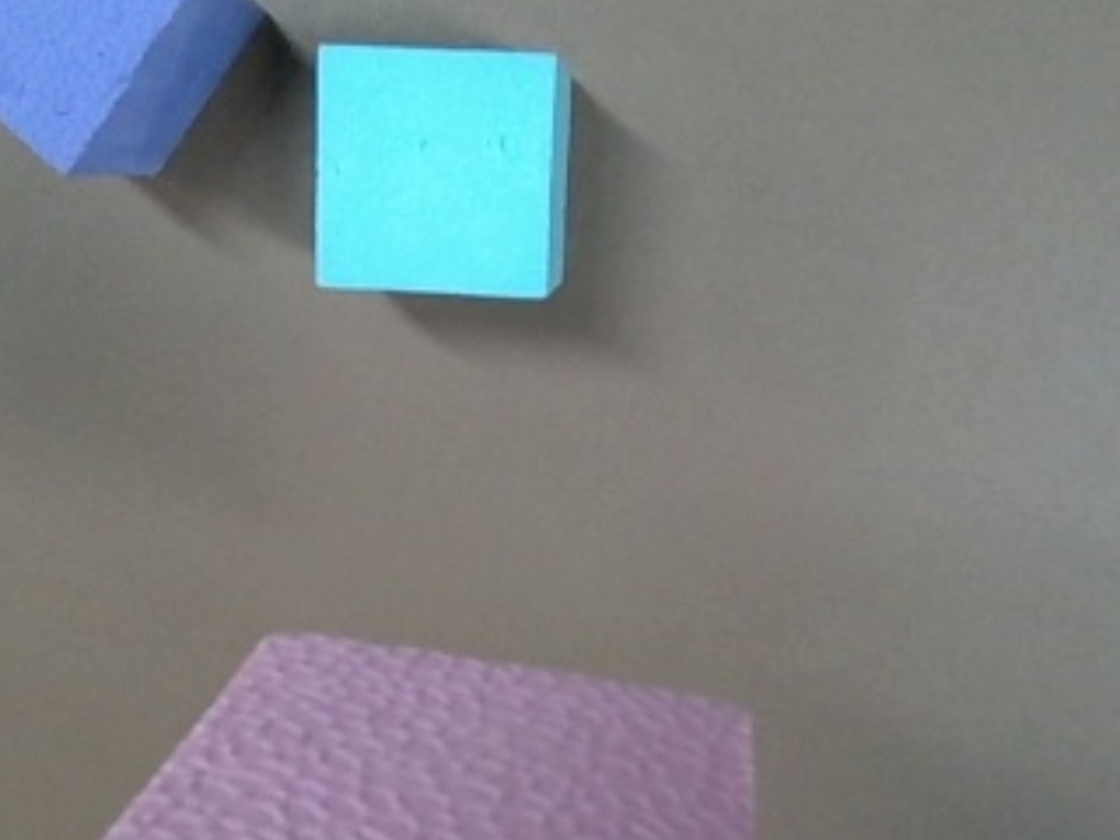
Width-wise, the blue block seen at x=446, y=145 comes in at 61 mm.
